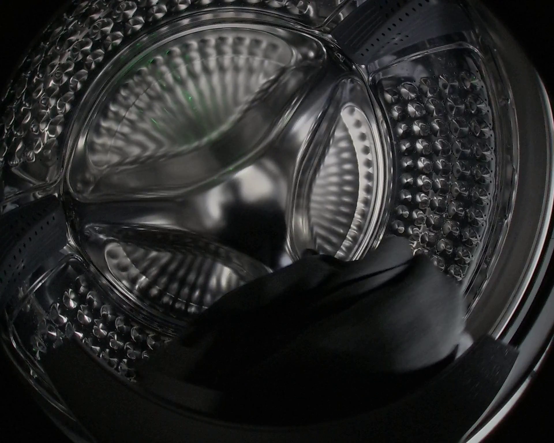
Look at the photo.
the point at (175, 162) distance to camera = 4.9 in.
